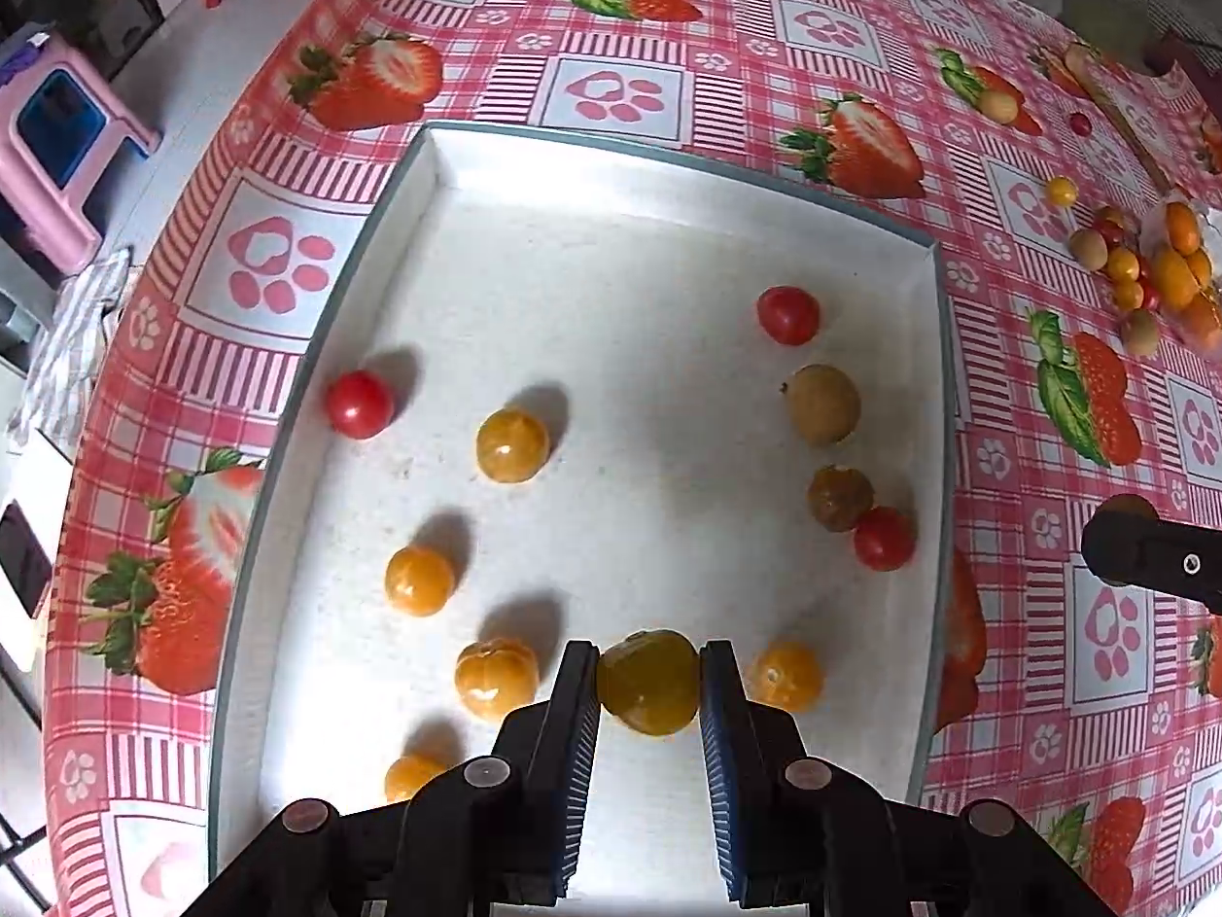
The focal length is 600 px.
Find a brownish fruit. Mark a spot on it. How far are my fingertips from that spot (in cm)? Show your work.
Where the fingertips would meet: pixel (648, 660), depth ≈ 13.1 cm
Brownish fruit: pixel (819, 396), depth ≈ 18.9 cm
Forward = object depth - fingertip depth = 18.9 - 13.1 = 5.8 cm
Right of the fingertips ≈ 5.6 cm
Down from the fingertips ≈ -7.0 cm
Straight-line distance = sqrt(forward^2 + right^2 + down^2) = sqrt(5.8^2 + 5.6^2 + (-7.0)^2) = 10.7 cm
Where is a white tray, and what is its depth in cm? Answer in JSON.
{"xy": [586, 281], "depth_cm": 21.1}
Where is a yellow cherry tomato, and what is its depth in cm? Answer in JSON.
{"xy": [419, 580], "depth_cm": 16.2}
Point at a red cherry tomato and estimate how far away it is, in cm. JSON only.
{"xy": [786, 312], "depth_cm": 20.0}
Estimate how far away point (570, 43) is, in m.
0.250
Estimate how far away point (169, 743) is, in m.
0.144
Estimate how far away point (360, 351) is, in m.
0.190
